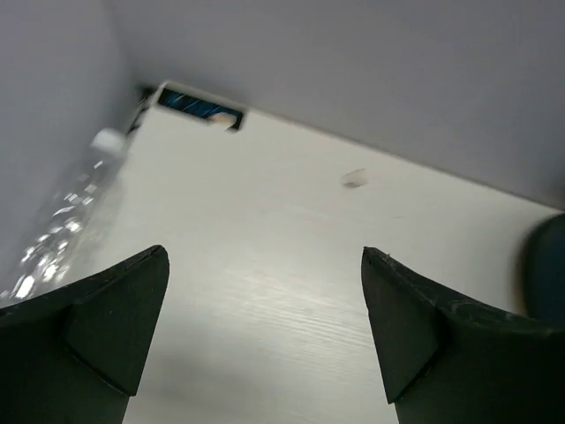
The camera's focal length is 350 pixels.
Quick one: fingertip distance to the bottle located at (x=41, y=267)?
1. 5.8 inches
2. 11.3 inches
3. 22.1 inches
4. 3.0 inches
2. 11.3 inches
